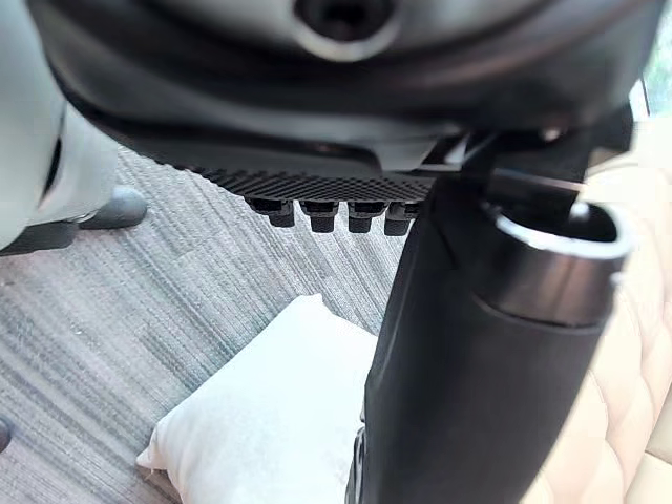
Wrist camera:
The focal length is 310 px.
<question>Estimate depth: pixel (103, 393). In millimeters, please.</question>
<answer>498 mm</answer>
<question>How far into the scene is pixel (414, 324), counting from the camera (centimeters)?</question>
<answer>6.1 cm</answer>
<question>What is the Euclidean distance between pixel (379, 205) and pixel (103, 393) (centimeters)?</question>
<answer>60.4 cm</answer>
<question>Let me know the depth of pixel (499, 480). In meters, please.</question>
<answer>0.060 m</answer>
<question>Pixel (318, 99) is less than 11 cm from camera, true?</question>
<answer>Yes</answer>
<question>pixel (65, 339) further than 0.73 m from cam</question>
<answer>No</answer>
